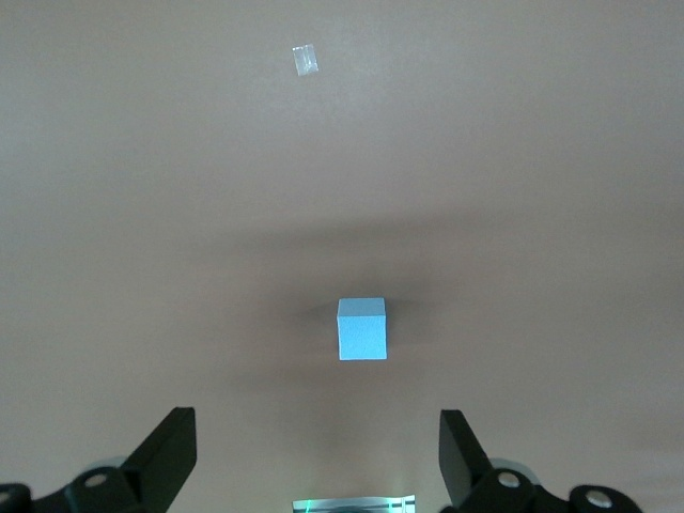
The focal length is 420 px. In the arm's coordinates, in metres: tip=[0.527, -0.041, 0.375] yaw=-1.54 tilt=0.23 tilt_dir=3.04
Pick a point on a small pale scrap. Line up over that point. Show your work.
Small pale scrap: pixel (305, 56)
Spot straight below the gripper: (345, 217)
Error right in the picture ≈ -0.043 m
Error up in the picture ≈ 0.189 m
Picture right, in the arm's axes = (cos(yaw), sin(yaw)) = (cos(-1.54), sin(-1.54)) = (0.031, -1.000)
Picture up, in the arm's axes = (-sin(yaw), cos(yaw)) = (1.000, 0.031)
Move = error right × picture right + error up × picture up = -0.043 × (0.031, -1.000) + 0.189 × (1.000, 0.031) = (0.188, 0.049) m
Goal = tip + move = (0.527, -0.041) + (0.188, 0.049) = (0.715, 0.008) m
Distance to move = √(0.188² + 0.049²) = 0.194 m
Already lined up (within 0.02 m)? 0.194 ≥ 0.02, so no
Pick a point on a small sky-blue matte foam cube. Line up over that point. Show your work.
Small sky-blue matte foam cube: pixel (361, 320)
Spot straight below the gripper: (345, 217)
Error right in the picture ≈ 0.020 m
Error up in the picture ≈ -0.114 m
Picture right, in the arm's axes = (cos(yaw), sin(yaw)) = (cos(-1.54), sin(-1.54)) = (0.031, -1.000)
Picture up, in the arm's axes = (-sin(yaw), cos(yaw)) = (1.000, 0.031)
Move = error right × picture right + error up × picture up = 0.020 × (0.031, -1.000) + (-0.114) × (1.000, 0.031) = (-0.113, -0.024) m
Goal = tip + move = (0.527, -0.041) + (-0.113, -0.024) = (0.414, -0.065) m
Distance to move = √((-0.113)² + (-0.024)²) = 0.116 m
Already lined up (within 0.02 m)? 0.116 ≥ 0.02, so no
